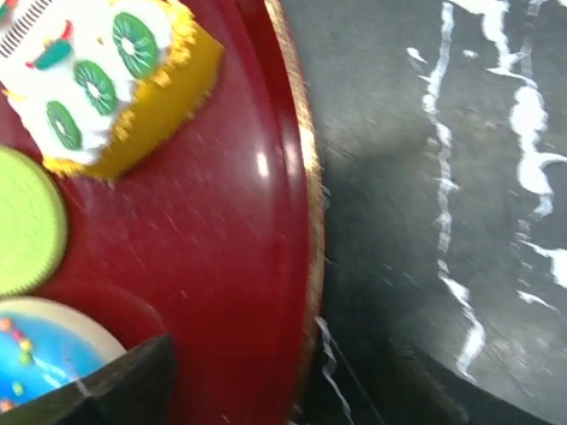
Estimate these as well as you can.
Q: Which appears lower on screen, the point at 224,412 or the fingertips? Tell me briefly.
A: In the shot, the point at 224,412 appears lower than the fingertips.
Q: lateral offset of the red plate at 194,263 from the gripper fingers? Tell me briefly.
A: Approximately 24 mm left.
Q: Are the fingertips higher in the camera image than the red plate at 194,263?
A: No.
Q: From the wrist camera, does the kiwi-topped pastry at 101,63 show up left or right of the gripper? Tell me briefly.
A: Should be left.
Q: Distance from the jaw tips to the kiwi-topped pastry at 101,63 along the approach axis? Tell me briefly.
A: 26 mm forward.
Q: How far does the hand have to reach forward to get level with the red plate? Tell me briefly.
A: Looks like 23 mm.
